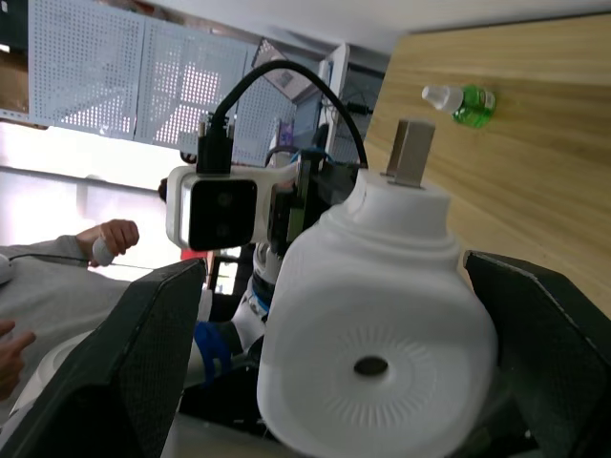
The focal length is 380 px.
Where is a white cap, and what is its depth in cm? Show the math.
Position in the image: (444, 97)
Endpoints: (425, 99), (462, 99)
Size in pixels = 462 - 425 = 37 px
Real size ~ 3.8 cm
Distance = focal length * real size / size in pixels = 380 * 3.8 / 37 = 39.0 cm
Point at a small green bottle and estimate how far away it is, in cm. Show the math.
Position in the image: (470, 104)
Endpoints: (425, 87), (491, 114)
Size in pixels = sqrt((491 - 425)**2 + (114 - 87)**2) = 71 px
Real size ~ 7.9 cm
Distance = focal length * real size / size in pixels = 380 * 7.9 / 71 = 42.3 cm
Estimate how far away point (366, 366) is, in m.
0.089
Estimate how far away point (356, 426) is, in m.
0.092
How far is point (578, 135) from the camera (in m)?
0.314
